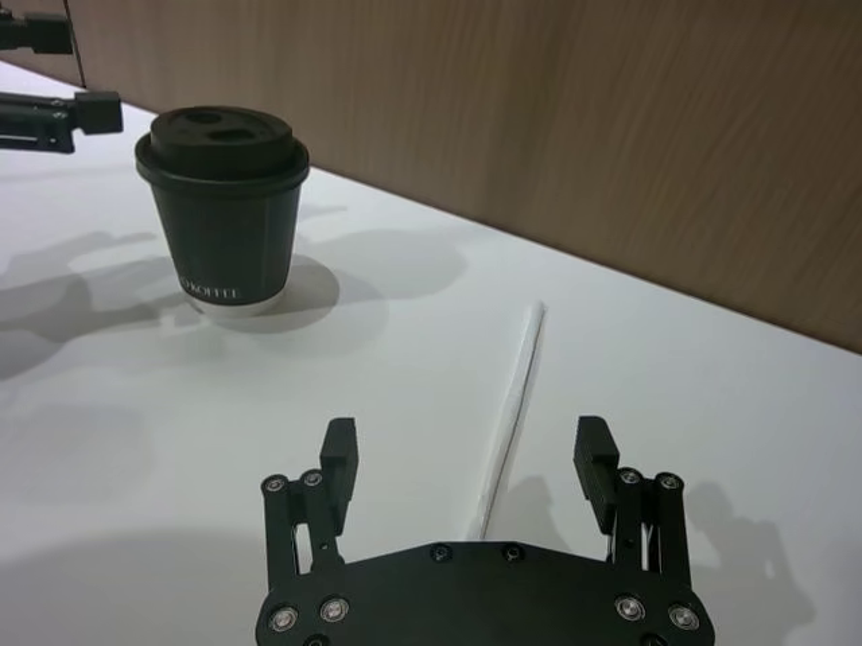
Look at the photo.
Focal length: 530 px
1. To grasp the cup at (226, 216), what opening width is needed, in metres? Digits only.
0.072
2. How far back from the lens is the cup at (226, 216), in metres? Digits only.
0.270
